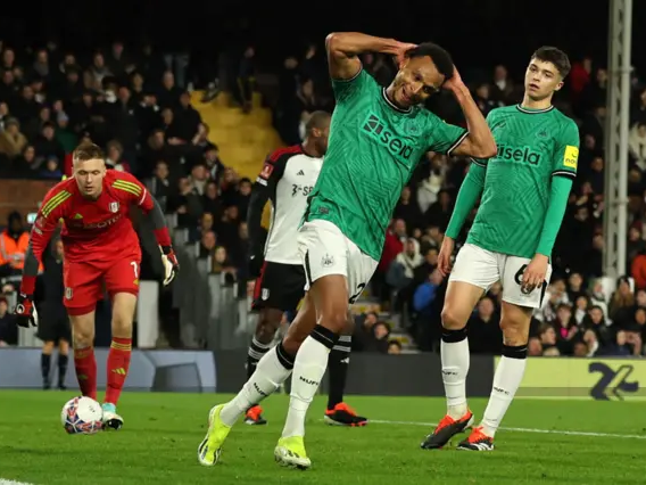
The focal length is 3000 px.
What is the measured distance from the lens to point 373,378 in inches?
1545

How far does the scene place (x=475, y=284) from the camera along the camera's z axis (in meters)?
19.1

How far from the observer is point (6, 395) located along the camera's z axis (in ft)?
109

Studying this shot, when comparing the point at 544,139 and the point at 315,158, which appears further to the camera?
the point at 315,158

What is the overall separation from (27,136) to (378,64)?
1035 cm

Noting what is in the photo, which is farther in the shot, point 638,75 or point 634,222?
point 638,75

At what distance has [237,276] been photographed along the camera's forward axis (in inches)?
1738

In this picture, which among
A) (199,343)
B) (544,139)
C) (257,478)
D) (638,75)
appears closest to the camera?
(257,478)

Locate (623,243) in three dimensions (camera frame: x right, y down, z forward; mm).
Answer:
(4524, 9, 45168)

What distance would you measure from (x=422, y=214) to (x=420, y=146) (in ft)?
102

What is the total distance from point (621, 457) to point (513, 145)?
214 cm

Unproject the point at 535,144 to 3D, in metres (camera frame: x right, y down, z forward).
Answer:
(1.34, -0.62, 19.03)

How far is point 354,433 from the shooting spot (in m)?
22.0

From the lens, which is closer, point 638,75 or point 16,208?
point 16,208

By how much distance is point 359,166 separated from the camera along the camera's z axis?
1630 cm

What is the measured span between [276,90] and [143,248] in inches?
613

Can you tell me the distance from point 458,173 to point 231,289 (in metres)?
8.17

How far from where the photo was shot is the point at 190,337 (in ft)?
140

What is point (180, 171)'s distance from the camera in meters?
46.1

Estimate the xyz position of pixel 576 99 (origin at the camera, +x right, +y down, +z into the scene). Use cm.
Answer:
(463, -261, 5498)

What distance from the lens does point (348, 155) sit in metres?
16.3

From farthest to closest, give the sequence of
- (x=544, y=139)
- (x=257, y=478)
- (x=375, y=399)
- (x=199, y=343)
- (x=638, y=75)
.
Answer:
(x=638, y=75)
(x=199, y=343)
(x=375, y=399)
(x=544, y=139)
(x=257, y=478)

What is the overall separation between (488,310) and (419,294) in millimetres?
2620
